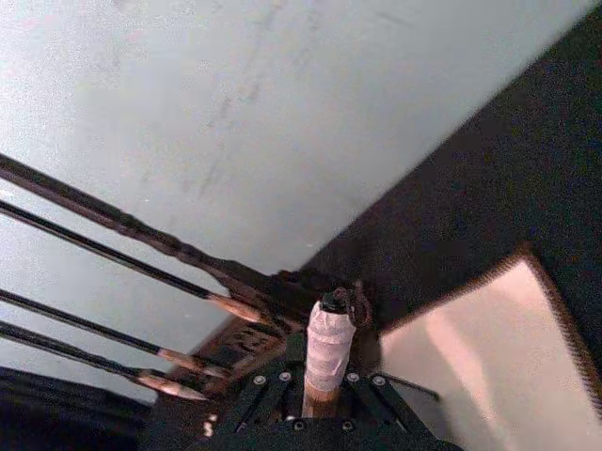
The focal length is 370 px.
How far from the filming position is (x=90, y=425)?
3.074ft

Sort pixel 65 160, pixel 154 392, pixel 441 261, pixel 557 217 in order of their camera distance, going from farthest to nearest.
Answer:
1. pixel 154 392
2. pixel 65 160
3. pixel 441 261
4. pixel 557 217

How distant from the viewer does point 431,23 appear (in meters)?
0.27

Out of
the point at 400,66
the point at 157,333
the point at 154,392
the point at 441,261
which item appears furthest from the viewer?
the point at 154,392

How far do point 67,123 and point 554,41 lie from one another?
1.424 feet

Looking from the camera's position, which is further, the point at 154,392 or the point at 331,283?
the point at 154,392

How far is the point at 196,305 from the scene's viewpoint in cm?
60.7

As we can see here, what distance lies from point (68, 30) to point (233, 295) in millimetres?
259

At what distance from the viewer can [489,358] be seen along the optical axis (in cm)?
20.3

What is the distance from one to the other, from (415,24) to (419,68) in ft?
0.11

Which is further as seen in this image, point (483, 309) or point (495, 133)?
point (495, 133)

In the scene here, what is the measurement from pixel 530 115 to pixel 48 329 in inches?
33.98

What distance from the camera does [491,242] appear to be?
0.789 feet

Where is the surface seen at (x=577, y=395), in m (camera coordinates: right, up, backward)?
(0.121, -0.074, -0.160)

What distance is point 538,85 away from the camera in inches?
10.38

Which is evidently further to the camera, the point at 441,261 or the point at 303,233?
the point at 303,233

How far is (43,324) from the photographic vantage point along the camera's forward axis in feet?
2.35

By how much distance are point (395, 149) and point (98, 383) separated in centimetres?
97.2

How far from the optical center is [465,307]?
231 mm

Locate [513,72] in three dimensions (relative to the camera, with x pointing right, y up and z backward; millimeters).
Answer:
(170, 122, -292)

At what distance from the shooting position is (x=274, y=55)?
0.30m

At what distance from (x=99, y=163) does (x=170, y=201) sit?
0.279 feet

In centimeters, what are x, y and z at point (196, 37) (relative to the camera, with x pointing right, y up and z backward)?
(-8.3, 15.2, -29.7)
